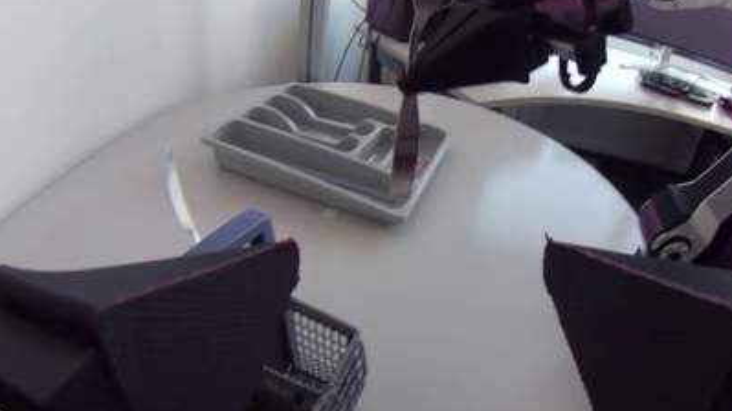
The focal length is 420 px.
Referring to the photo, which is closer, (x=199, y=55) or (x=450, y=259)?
(x=450, y=259)

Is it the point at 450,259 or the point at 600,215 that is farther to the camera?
the point at 600,215

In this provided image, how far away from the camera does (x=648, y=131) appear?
6.325 ft

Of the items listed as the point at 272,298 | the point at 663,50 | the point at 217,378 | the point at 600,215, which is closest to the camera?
the point at 217,378

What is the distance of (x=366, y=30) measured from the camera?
57.90 inches

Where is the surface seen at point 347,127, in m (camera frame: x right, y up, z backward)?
(-0.035, 0.143, -0.761)

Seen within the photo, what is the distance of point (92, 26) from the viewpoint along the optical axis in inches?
23.18

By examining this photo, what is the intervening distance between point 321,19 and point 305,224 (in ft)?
1.911

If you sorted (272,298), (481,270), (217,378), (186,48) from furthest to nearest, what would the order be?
(186,48) → (481,270) → (272,298) → (217,378)

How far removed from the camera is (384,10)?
1323 millimetres

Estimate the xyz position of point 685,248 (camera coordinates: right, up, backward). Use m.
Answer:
(0.339, -0.061, -0.353)

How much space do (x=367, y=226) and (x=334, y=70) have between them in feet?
3.491

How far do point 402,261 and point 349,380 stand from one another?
247 mm

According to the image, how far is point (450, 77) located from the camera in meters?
0.241

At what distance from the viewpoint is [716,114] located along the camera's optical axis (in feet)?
3.582

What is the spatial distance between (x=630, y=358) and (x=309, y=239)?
508 mm

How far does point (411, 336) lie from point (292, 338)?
0.145 m

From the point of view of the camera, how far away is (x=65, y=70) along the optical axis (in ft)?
1.857

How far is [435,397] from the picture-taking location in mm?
377

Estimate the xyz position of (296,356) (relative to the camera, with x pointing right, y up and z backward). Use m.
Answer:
(-0.066, -0.140, -0.363)

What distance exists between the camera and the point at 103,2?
59.1cm

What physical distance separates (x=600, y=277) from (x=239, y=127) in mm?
691

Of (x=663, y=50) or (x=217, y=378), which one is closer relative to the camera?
(x=217, y=378)
